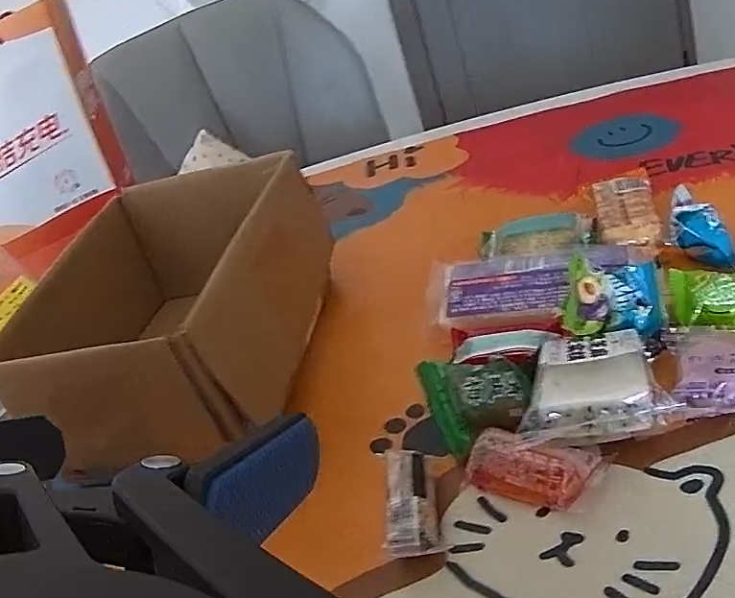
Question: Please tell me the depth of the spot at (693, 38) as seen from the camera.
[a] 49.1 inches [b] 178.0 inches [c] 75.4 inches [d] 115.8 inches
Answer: [c]

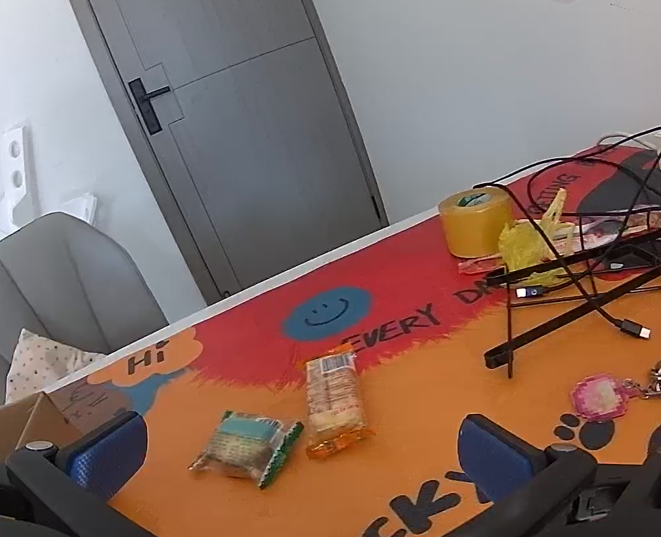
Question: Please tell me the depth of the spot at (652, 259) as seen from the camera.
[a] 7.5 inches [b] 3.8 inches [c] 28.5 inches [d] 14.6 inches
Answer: [d]

